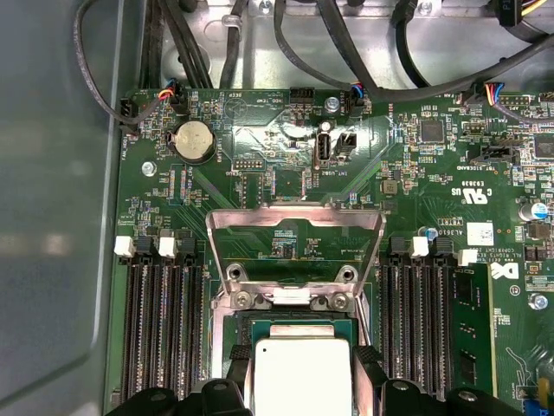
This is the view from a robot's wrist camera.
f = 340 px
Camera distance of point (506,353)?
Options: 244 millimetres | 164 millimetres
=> 164 millimetres
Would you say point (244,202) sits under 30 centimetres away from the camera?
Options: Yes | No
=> Yes
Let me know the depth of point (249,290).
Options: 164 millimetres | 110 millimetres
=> 164 millimetres
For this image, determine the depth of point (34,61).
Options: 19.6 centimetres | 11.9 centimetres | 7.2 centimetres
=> 11.9 centimetres
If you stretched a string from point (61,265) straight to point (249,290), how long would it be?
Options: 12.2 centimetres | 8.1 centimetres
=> 8.1 centimetres
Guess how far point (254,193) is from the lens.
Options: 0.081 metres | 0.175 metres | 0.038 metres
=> 0.175 metres
